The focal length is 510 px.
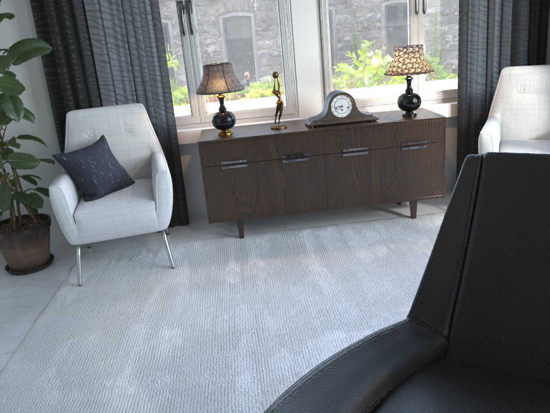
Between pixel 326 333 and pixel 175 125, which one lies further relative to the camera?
pixel 175 125

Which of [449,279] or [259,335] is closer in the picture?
[449,279]

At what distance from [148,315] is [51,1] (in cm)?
184

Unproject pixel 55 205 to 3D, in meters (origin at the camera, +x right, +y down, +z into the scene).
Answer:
(-1.06, -0.01, 2.50)

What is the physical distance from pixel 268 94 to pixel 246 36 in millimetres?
383

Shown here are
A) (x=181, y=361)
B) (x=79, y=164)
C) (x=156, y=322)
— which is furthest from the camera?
(x=79, y=164)

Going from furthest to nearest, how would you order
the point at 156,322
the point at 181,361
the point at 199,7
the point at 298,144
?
the point at 199,7
the point at 298,144
the point at 156,322
the point at 181,361

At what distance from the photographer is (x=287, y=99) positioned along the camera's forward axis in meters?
3.25

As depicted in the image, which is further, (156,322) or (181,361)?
(156,322)

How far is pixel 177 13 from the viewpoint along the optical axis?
10.1 ft

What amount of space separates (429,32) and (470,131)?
0.69m

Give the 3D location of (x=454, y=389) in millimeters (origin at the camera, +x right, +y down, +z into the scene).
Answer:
(399, 406, 1153)

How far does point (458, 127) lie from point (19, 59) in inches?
101

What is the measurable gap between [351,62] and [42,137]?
200 cm

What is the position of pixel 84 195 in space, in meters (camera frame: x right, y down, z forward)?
(-1.00, -0.06, 2.71)

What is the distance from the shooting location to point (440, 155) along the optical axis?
9.64 feet

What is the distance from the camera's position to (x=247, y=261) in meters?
2.72

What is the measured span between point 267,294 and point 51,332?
942mm

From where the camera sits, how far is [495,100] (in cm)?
315

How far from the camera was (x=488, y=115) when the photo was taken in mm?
3189

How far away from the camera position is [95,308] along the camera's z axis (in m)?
2.39

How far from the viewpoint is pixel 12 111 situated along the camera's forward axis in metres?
2.49

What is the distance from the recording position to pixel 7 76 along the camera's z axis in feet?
7.84
